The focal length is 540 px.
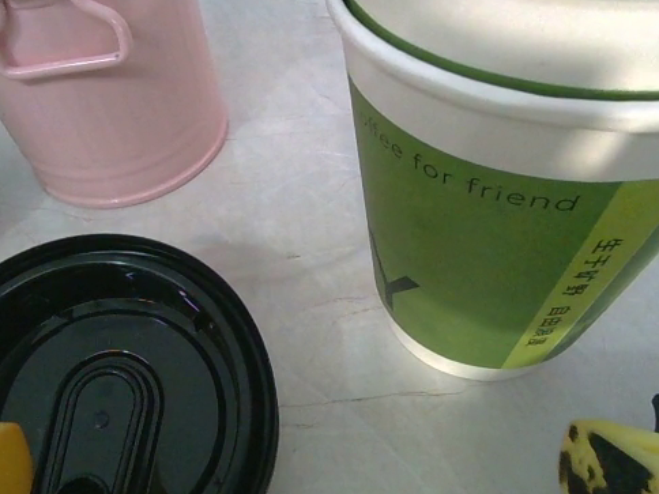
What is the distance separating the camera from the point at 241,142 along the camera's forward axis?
0.239m

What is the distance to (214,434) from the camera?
13.4 centimetres

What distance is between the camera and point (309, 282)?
190mm

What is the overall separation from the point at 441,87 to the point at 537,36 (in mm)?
15

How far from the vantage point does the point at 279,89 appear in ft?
0.862

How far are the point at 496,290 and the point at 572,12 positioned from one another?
0.211 feet

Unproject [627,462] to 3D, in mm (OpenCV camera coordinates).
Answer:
(42, 31, 79)

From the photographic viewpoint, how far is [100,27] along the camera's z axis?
0.519ft

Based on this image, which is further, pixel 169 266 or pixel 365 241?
pixel 365 241

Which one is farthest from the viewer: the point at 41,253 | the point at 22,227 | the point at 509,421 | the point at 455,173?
the point at 22,227

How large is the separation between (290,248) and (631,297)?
0.115m

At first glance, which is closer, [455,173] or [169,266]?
[455,173]

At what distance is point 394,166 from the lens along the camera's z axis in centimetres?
10.6

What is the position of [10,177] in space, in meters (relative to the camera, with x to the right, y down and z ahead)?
(-0.146, -0.032, 0.232)

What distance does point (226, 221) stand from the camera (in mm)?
210

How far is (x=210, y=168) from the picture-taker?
22.9 cm

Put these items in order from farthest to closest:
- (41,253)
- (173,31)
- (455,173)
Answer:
(173,31), (41,253), (455,173)

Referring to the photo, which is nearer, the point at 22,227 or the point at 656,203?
the point at 656,203

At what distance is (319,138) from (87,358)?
0.140m

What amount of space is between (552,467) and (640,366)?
0.044 m

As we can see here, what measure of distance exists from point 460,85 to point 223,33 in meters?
0.253

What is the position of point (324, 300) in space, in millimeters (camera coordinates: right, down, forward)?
(-2, 18, 185)

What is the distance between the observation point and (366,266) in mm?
194
